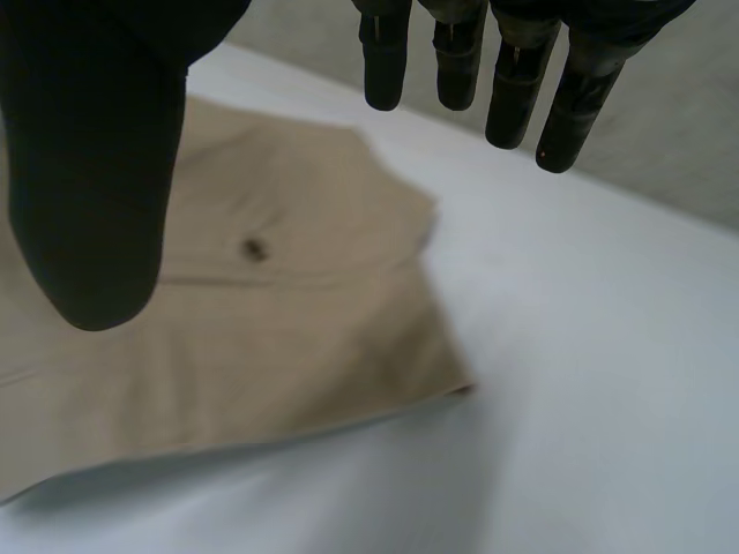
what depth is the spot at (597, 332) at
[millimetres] 343 mm
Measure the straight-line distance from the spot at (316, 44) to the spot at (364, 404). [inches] 28.8 in
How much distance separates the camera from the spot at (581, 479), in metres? 0.235 m
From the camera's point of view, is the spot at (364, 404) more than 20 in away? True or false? false
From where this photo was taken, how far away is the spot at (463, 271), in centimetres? 37.9 cm
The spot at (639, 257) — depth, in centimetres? 46.5 cm
